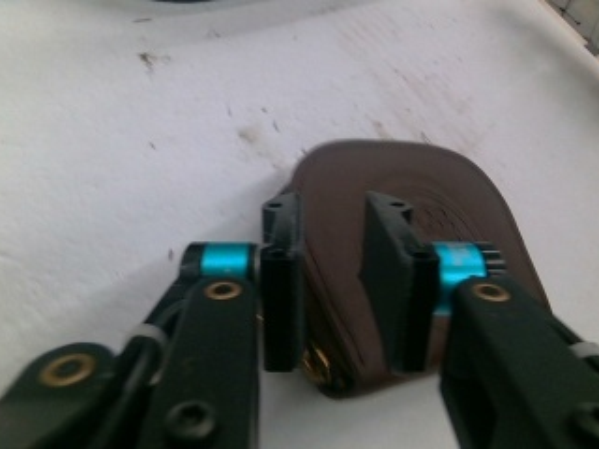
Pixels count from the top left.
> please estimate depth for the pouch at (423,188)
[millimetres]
180
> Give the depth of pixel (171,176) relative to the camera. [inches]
5.6
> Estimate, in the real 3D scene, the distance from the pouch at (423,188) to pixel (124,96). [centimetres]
12.8
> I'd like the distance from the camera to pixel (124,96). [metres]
0.151
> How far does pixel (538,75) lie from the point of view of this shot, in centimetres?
35.0
